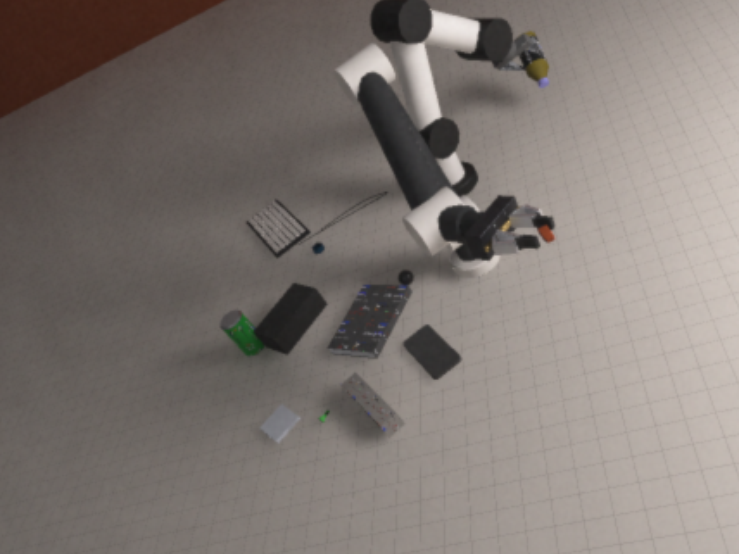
Comparing how far the spot at pixel (x=467, y=78) and the box seen at (x=290, y=318) are from the camera, the nearer is the box seen at (x=290, y=318).
Comparing how far the spot at pixel (x=636, y=537) and the book seen at (x=370, y=320) are from the camera, the nearer is the spot at pixel (x=636, y=537).
The straight-line distance between the spot at pixel (x=354, y=321) and the box seen at (x=290, y=318) is 0.17 meters.
In this photo, of the spot at pixel (x=453, y=237) and the spot at pixel (x=354, y=321), the one closer to the camera is the spot at pixel (x=453, y=237).
Of the can seen at (x=242, y=332) and the spot at pixel (x=389, y=149), the one nearer the lens is the spot at pixel (x=389, y=149).
Looking through the camera, the spot at pixel (x=378, y=304) is about 1.73 meters away.
The spot at pixel (x=287, y=337) lies at roughly 1.79 meters from the camera.
Between the book seen at (x=370, y=320) and the can seen at (x=242, y=332), the distance is 0.34 meters.
